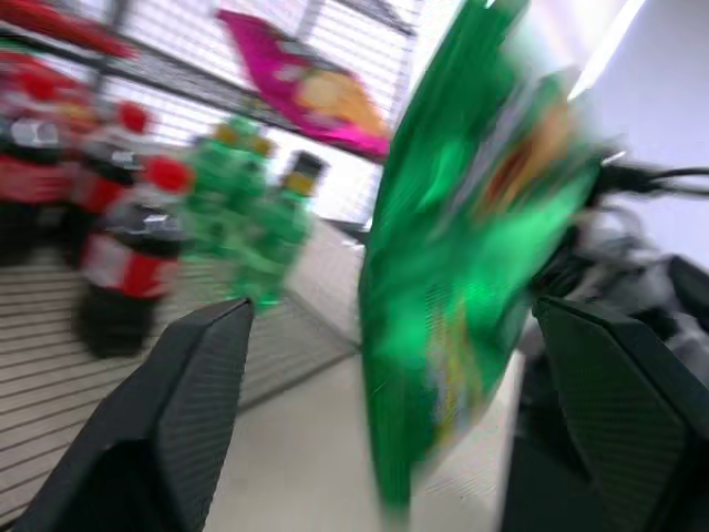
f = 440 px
Checking: how far is the surface at [268, 294] from my camera right now?
=> 47.1 centimetres.
The surface at [154, 350] vs the surface at [643, 248], which is nearer the lens?
=> The surface at [154, 350].
Quick one: depth of the surface at [586, 274]?
=> 28.7 centimetres.
What's the z-distance of the surface at [54, 381] from the camera?
=> 28.4 centimetres.
So how far away from us is the surface at [106, 365] in this picture?
=> 31.8 centimetres.
How far away from the viewer does the surface at [40, 392] sit?
=> 27.1 centimetres.
